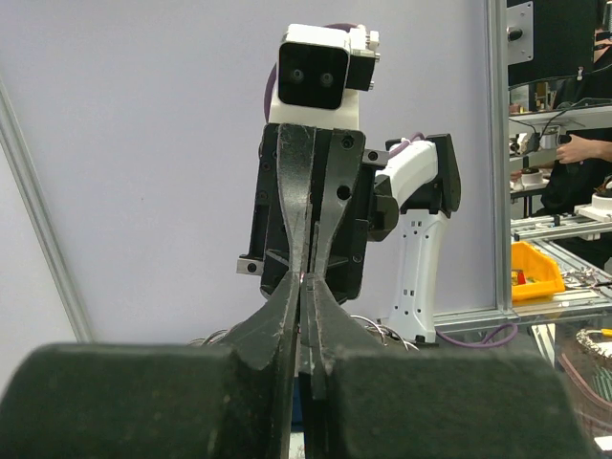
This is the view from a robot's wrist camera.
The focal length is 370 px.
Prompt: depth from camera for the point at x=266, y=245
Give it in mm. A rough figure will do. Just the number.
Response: 217

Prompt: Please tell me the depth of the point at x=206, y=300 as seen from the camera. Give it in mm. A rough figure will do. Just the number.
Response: 901

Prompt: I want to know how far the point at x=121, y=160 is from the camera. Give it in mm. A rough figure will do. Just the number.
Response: 815

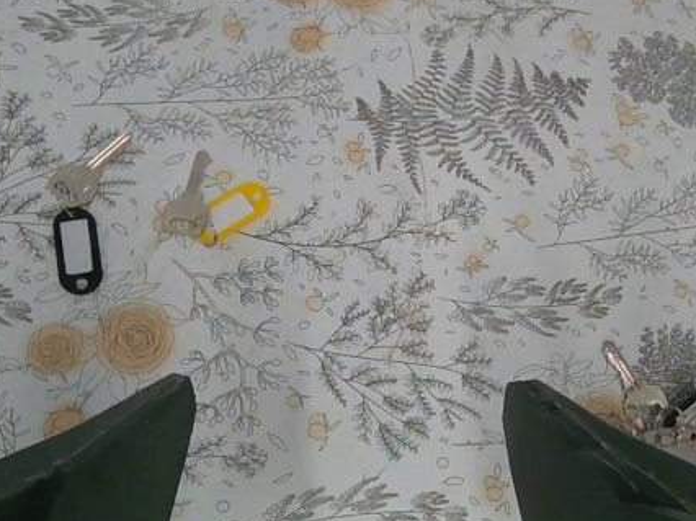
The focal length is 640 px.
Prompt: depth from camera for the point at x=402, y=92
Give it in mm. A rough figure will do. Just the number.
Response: 399

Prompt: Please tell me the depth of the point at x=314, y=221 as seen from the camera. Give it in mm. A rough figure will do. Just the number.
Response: 365

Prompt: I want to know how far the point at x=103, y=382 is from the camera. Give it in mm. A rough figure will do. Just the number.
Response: 322

